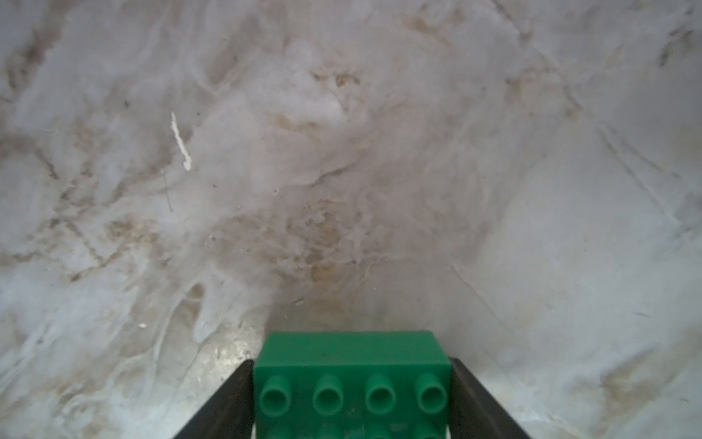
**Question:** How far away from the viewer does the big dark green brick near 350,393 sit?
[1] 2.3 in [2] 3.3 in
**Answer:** 2

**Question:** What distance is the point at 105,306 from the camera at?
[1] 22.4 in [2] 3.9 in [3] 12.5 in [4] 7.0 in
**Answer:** 2

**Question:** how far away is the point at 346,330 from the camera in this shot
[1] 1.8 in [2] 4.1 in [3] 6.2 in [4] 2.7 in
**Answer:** 2

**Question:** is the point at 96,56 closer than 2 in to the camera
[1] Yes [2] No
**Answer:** 2

